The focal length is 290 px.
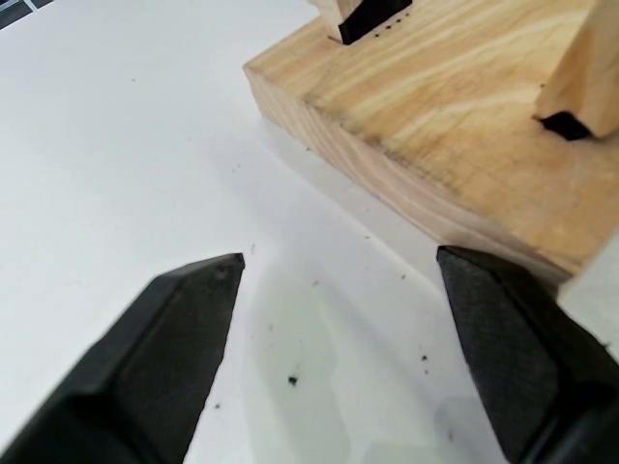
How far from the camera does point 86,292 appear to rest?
0.13m

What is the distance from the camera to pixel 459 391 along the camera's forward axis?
0.09 m

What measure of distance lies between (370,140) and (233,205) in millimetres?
72

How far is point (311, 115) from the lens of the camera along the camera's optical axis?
12.6cm

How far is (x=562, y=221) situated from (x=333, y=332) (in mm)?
72

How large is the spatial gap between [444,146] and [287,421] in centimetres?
9.9

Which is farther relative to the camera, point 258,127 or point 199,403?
point 258,127

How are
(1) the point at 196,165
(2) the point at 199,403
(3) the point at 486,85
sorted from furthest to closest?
(1) the point at 196,165, (3) the point at 486,85, (2) the point at 199,403

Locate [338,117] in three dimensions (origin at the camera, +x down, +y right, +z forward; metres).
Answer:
(-0.050, 0.007, 0.114)

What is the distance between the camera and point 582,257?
0.07 m

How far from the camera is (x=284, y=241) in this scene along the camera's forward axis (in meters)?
0.12

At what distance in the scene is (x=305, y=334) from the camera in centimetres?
10.3

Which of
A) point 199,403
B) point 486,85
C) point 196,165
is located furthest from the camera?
point 196,165

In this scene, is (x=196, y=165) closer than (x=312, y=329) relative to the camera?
No

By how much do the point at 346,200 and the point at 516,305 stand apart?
8.1 centimetres

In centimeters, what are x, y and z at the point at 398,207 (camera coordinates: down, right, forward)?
(-1.6, 3.1, 11.4)

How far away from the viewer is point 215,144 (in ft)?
0.54

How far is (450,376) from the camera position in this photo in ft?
0.29

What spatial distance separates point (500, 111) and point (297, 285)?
0.09m

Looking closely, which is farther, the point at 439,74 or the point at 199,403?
the point at 439,74

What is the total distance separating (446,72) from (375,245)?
0.231 ft

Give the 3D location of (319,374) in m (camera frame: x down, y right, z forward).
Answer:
(0.042, 0.000, 0.095)

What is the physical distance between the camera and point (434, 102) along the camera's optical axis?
10.4cm
